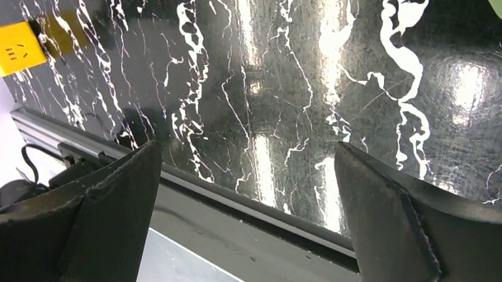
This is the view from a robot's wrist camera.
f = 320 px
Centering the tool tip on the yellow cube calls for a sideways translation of three hundred twelve millimetres to the left.
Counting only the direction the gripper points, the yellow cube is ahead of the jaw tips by two hundred forty-nine millimetres.
